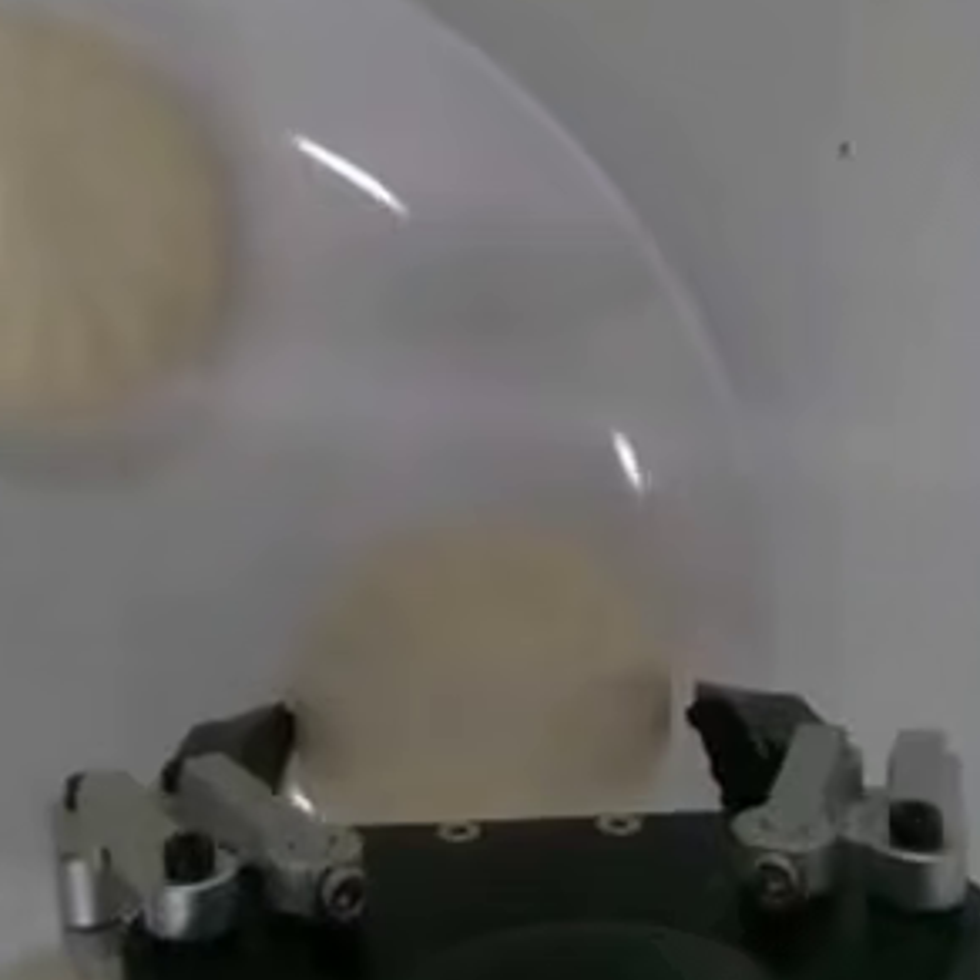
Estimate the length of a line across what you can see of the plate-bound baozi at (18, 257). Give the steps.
Physical span ≈ 8.6 cm
Edge pixels: (18, 5), (18, 431)
Span in the image = 431 − 5 = 426 px
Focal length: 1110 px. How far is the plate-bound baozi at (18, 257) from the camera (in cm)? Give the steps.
Depth = focal length × physical span / span in the image = 1110 × 8.6 / 426 = 22.4 cm
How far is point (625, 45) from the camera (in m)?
0.28
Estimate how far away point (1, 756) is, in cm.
22.4
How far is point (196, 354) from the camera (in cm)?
23.8
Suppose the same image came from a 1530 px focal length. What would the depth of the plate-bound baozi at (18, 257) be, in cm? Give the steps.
Depth = focal length × physical span / span in the image = 1530 × 8.6 / 426 = 30.9 cm
